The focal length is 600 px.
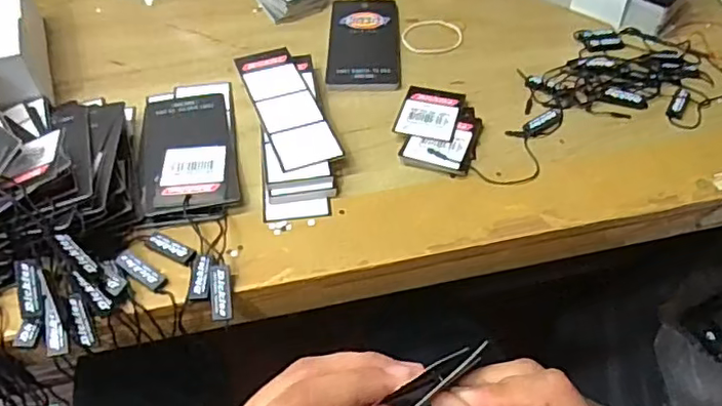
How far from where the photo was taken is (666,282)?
2.877 feet

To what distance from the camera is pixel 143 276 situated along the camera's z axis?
1.006ft

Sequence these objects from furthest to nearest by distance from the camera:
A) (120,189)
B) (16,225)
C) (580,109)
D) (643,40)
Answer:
(643,40) → (580,109) → (120,189) → (16,225)

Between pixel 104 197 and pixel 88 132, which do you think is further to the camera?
pixel 88 132

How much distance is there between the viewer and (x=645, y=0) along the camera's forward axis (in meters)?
0.433

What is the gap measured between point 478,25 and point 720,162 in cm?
19.9

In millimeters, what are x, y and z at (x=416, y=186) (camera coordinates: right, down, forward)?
(33, -9, 350)

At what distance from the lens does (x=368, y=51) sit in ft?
1.436

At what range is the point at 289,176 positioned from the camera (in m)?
0.343

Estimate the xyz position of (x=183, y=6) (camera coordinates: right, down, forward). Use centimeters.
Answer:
(-13.9, -15.4, 49.5)

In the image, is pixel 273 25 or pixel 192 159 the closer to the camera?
pixel 192 159

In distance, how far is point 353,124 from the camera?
1.271ft

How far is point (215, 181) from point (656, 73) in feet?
0.991

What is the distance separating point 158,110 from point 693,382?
27.36 inches

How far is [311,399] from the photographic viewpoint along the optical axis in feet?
0.630

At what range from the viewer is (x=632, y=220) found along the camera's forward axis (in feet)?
1.108

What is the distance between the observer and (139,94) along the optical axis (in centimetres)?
41.6

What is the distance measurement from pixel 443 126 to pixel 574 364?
0.833 metres

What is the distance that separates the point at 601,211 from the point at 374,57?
0.192 metres

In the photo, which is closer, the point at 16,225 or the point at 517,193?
the point at 16,225

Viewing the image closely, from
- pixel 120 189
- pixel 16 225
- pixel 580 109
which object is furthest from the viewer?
pixel 580 109

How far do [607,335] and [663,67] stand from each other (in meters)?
0.689

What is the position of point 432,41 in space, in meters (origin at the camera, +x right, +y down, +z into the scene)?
(0.053, -0.118, 0.448)
